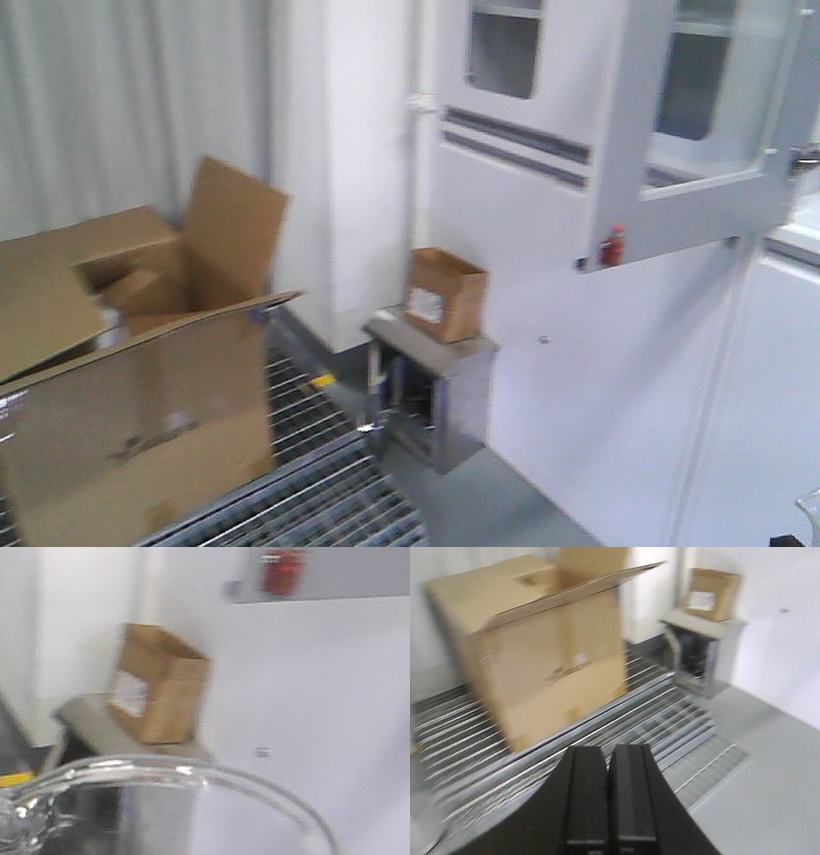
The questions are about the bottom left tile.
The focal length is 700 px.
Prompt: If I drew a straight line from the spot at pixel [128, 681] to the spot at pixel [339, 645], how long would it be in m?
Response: 0.5 m

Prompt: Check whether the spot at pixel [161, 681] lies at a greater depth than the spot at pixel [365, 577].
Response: yes

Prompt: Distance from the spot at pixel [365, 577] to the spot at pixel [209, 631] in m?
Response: 0.8 m

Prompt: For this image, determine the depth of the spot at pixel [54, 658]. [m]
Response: 1.8 m

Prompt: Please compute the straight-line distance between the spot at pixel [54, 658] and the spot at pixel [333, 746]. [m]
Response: 0.9 m

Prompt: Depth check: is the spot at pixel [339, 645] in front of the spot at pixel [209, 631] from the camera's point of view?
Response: yes

